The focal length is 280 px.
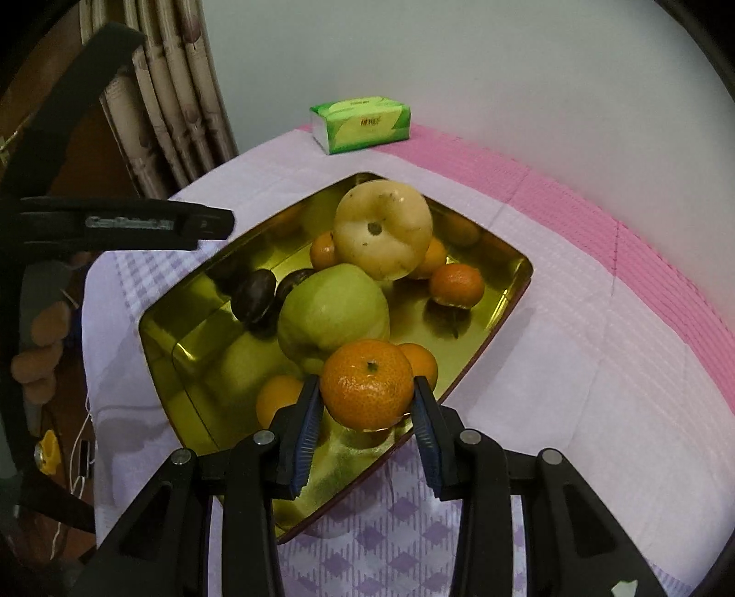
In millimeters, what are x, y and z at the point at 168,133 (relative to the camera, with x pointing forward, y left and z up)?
(715, 738, 678)

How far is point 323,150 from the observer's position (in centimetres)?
38.9

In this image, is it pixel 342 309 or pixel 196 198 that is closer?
pixel 342 309

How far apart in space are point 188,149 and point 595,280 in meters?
1.26

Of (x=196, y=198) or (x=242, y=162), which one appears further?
(x=242, y=162)

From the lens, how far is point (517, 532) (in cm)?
12.0

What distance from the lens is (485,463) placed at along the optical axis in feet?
0.21

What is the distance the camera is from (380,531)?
132 millimetres

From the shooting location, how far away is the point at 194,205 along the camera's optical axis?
117 millimetres

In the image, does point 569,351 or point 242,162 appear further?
point 242,162

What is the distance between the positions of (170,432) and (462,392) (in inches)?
8.72

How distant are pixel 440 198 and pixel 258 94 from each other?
2.521 feet

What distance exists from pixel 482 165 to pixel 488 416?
0.35 meters

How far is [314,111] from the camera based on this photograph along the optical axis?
0.36m

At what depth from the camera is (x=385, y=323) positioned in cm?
17.0

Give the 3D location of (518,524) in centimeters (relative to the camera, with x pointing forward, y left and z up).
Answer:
(12.3, -9.9, -13.6)

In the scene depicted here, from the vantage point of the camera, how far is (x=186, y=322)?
20.8 centimetres

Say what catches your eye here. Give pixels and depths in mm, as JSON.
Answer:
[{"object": "green apple", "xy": [333, 312], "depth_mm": 151}, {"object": "yellow pear", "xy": [381, 230], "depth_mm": 184}, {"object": "gold metal tray", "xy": [207, 322], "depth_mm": 220}]
